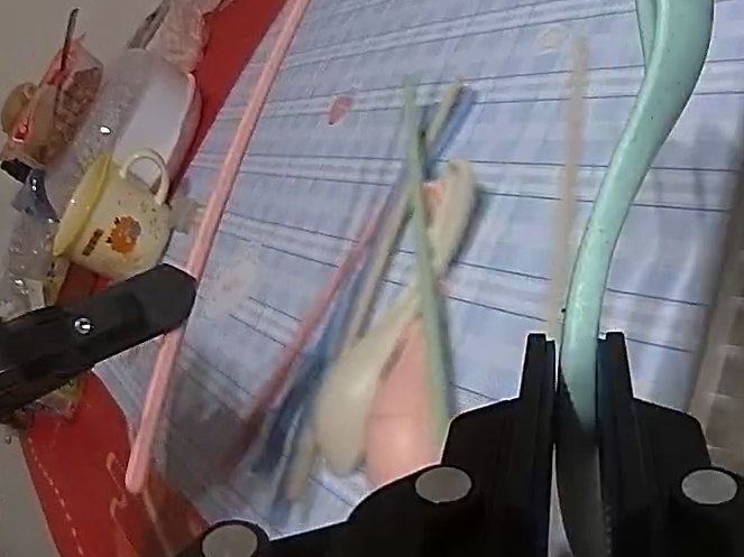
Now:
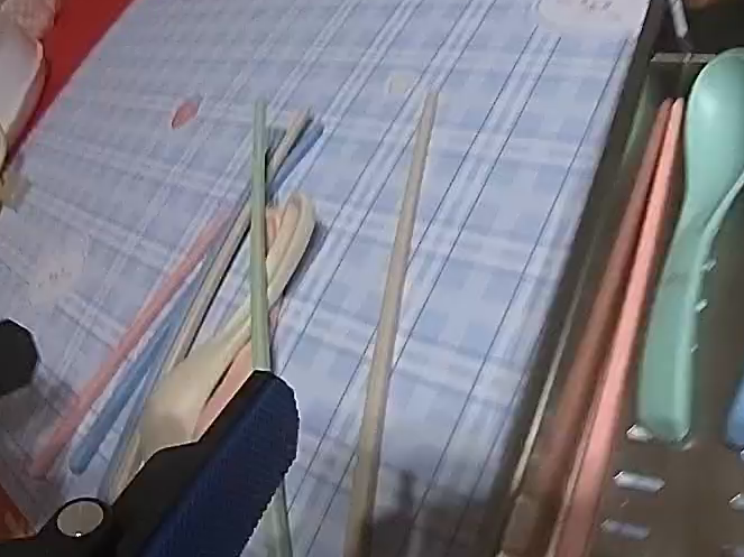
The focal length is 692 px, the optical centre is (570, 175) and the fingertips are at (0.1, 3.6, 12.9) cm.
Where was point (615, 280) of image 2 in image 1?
out of view
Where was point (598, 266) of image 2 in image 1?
out of view
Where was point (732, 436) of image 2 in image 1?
out of view
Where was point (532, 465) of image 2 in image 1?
[718, 407]
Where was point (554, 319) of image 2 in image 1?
[727, 248]
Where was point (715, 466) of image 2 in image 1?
out of view
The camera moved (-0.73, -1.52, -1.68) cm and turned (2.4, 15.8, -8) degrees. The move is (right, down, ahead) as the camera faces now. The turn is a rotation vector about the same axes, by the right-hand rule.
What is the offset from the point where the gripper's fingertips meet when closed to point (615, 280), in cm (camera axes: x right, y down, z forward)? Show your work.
Match in image 1: out of view, so can't triangulate
Depth by eye ≈ 22.3 cm
Right of the camera = (x - centre x) × depth / focal length = (615 - 570) × 22.3 / 692 = 1.5 cm
Down from the camera = (y - centre y) × depth / focal length = (280 - 175) × 22.3 / 692 = 3.4 cm
Offset = (right, down, depth) - fingertips = (1.5, 3.4, 22.3) - (0.1, 3.6, 12.9) = (1.4, -0.2, 9.4) cm
Would closing now pinch that exact spot? no
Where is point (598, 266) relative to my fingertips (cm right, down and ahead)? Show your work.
Match in image 1: out of view, so can't triangulate
Depth by eye ≈ 21.5 cm
Right of the camera = (x - centre x) × depth / focal length = (598 - 570) × 21.5 / 692 = 0.9 cm
Down from the camera = (y - centre y) × depth / focal length = (266 - 175) × 21.5 / 692 = 2.8 cm
Offset = (right, down, depth) - fingertips = (0.9, 2.8, 21.5) - (0.1, 3.6, 12.9) = (0.8, -0.8, 8.6) cm
Would closing now pinch that exact spot? no
